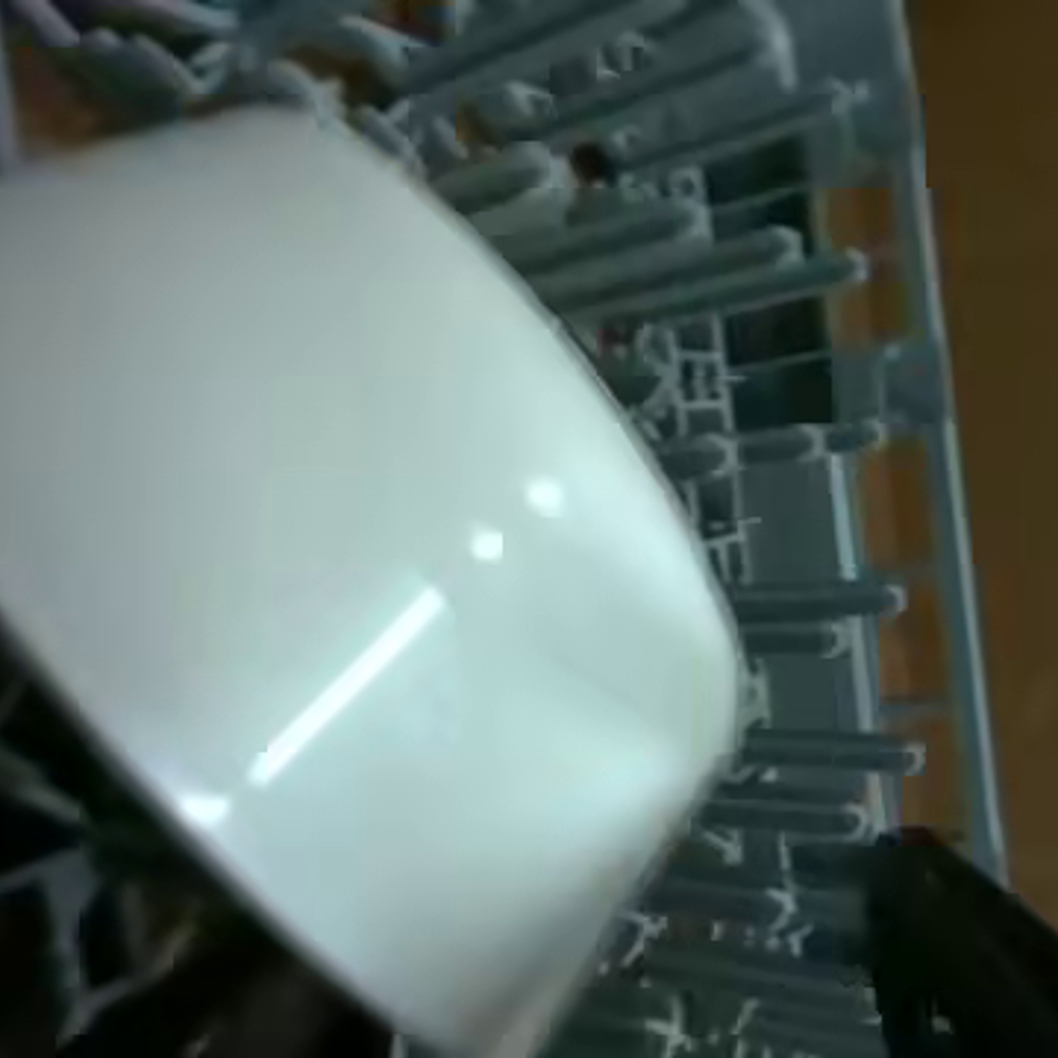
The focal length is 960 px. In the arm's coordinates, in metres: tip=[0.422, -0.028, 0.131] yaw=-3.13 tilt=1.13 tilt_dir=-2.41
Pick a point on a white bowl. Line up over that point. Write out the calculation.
White bowl: at (295, 501)
Where the gripper would land: (44, 812)
Offset right in the image ≈ -0.038 m (as if seen from straight overhead; perspective puts the point's pixel right of the landing spot)
Offset up in the image ≈ 0.031 m
Image right, in the arm's axes = (cos(yaw), sin(yaw)) = (cos(-3.13), sin(-3.13)) = (-1.000, -0.012)
Image up, in the arm's axes = (-sin(yaw), cos(yaw)) = (0.012, -1.000)
Move = offset right * image right + offset up * image up = -0.038 * (-1.000, -0.012) + 0.031 * (0.012, -1.000) = (0.038, -0.031) m
Goal = tip + move = (0.422, -0.028) + (0.038, -0.031) = (0.460, -0.059) m
Length of the move = sqrt(0.038^2 + (-0.031)^2) = 0.049 m
Already lined up (within 0.02 m)? 0.049 >= 0.02, so no
